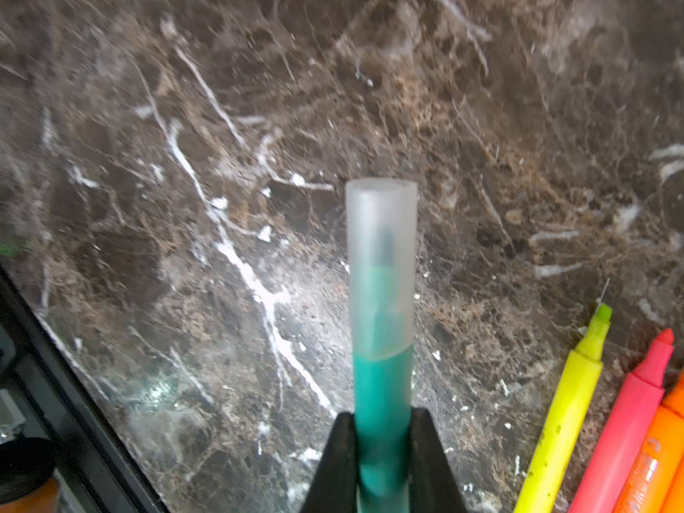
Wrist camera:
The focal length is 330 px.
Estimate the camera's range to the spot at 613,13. about 14.3 centimetres
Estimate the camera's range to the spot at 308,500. about 6.6 centimetres
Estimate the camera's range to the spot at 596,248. about 15.3 centimetres
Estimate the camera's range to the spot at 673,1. about 13.4 centimetres
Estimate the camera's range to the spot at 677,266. about 14.1 centimetres
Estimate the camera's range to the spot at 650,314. about 14.6 centimetres
